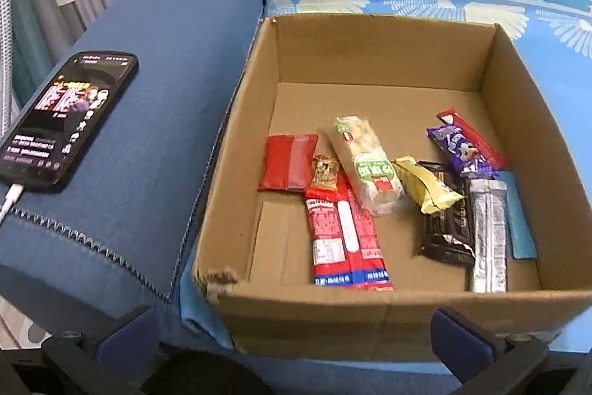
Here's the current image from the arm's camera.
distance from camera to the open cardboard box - 32.8 centimeters
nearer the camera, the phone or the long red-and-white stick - the phone
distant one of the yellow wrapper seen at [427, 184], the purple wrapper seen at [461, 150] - the purple wrapper
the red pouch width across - 5.0 centimeters
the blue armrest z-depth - 33.4 centimeters
